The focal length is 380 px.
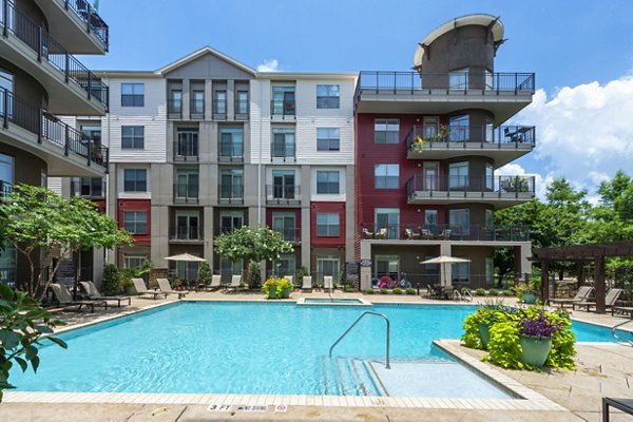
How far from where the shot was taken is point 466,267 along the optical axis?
25188 mm

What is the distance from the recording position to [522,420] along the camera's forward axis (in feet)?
15.8

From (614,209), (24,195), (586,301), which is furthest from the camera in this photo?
(614,209)

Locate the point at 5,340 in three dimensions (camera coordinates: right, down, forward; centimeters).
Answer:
(-134, 56, 164)

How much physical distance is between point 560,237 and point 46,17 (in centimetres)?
3460

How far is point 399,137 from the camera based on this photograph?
26.5 metres

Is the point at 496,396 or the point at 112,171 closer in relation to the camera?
the point at 496,396

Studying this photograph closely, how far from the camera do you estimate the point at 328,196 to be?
2716cm

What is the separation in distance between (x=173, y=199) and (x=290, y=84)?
1176 cm

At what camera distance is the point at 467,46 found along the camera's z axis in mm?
25016

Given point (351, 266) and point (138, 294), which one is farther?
point (351, 266)

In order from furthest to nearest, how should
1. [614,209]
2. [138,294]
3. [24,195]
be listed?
1. [614,209]
2. [138,294]
3. [24,195]

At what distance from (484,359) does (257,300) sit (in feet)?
42.8

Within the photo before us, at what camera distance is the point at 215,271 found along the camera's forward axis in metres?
26.3

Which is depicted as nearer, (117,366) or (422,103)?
(117,366)

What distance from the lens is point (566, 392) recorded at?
5.80 meters

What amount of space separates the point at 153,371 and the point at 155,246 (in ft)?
64.8

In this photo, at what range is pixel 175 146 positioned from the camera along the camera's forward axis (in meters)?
27.1

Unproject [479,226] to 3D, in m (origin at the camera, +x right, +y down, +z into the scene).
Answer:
(10.51, 0.99, 24.50)

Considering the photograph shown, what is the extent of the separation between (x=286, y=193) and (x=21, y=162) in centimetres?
1568

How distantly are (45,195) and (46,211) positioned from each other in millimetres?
2126

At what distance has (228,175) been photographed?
27297mm

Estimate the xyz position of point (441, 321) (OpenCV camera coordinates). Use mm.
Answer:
(4883, 4306, 14844)
